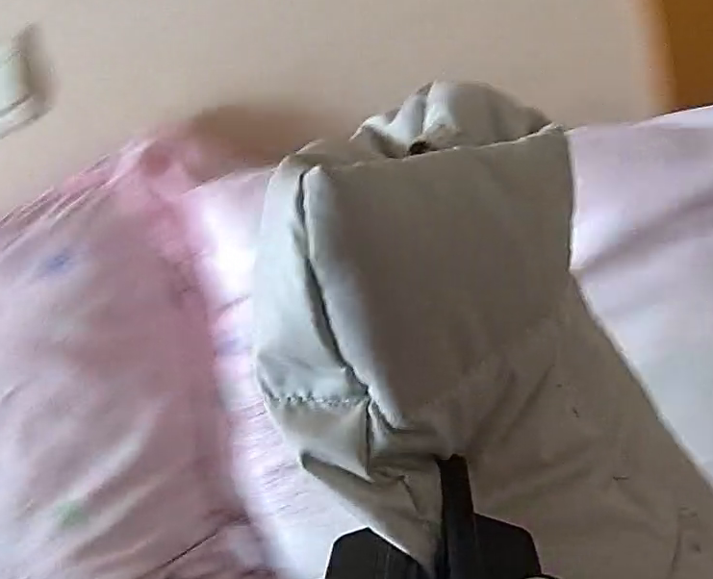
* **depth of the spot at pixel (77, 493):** 0.459 m
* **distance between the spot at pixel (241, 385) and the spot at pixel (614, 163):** 0.307 m
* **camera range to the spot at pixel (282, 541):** 0.443 m
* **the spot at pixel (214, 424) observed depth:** 0.503 m
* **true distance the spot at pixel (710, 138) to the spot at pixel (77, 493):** 0.556 m
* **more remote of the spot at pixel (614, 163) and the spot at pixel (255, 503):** the spot at pixel (255, 503)
